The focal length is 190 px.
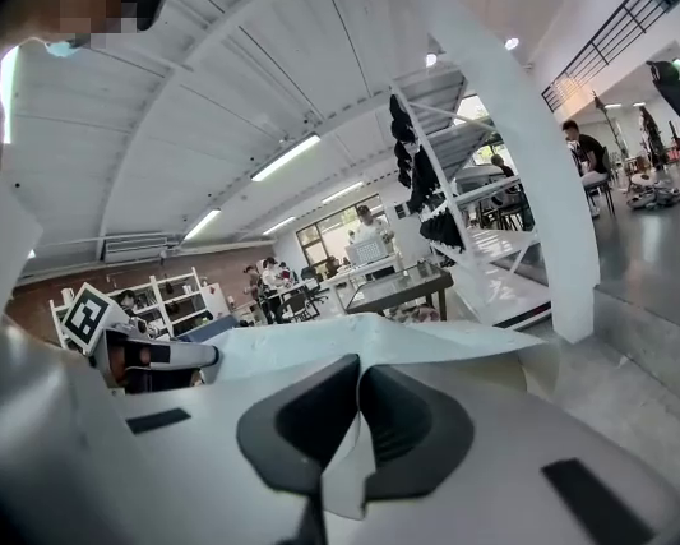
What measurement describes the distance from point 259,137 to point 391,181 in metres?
3.332

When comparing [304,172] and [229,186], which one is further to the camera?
[304,172]

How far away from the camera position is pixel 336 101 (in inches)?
81.41

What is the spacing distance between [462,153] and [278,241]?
465.0 centimetres

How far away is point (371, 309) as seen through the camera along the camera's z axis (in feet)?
3.425

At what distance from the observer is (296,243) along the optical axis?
16.444ft

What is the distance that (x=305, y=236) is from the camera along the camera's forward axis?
16.348 ft

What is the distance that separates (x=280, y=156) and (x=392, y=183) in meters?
3.112

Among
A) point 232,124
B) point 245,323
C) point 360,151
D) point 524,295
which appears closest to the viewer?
point 524,295

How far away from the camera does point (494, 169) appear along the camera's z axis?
46.22 inches

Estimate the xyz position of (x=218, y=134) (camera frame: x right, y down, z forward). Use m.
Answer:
(-1.572, -1.693, 1.926)

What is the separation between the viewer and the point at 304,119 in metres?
2.251

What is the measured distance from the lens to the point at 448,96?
108.3 cm

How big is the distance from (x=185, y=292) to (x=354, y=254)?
4052 millimetres

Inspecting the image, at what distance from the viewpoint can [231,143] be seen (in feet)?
7.164

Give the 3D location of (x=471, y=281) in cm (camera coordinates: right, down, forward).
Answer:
(154.9, 12.2, 199.0)

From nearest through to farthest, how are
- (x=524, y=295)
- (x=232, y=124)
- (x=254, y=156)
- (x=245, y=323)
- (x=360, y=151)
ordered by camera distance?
(x=524, y=295) → (x=232, y=124) → (x=254, y=156) → (x=245, y=323) → (x=360, y=151)

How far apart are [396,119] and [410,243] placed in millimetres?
4657

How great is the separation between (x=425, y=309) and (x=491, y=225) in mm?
3966

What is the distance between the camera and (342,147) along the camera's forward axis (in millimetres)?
3303

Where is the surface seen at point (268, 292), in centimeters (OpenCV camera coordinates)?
(-142.6, 41.2, 379.1)

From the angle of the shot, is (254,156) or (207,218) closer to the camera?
(254,156)
